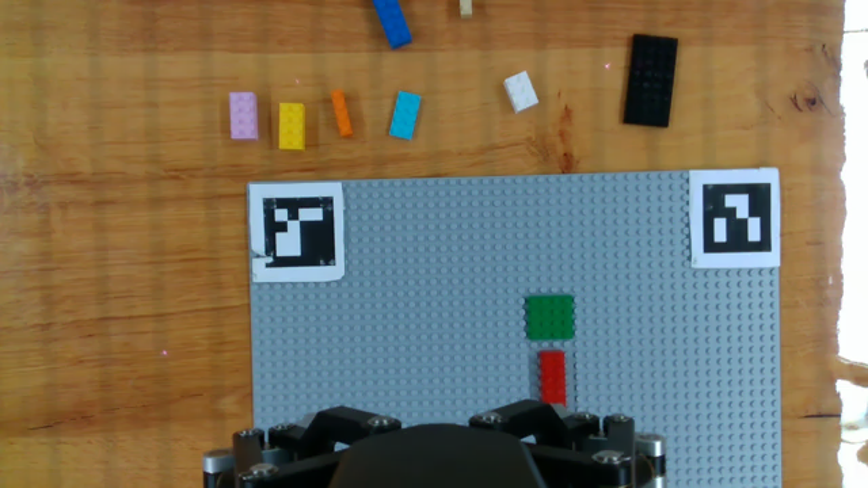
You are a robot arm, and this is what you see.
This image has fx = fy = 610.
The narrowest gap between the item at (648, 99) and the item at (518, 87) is 63 mm.
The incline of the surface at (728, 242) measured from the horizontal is 1 deg.
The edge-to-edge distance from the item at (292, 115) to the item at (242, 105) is 15 mm.
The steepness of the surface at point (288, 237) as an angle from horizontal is 1 deg.
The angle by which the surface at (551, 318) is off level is 2 deg.
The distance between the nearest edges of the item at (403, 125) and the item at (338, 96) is 27 mm.
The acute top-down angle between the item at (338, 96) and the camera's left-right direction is 79 deg.
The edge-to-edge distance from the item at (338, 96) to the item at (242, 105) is 53 mm.
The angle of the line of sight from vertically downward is 1 deg.
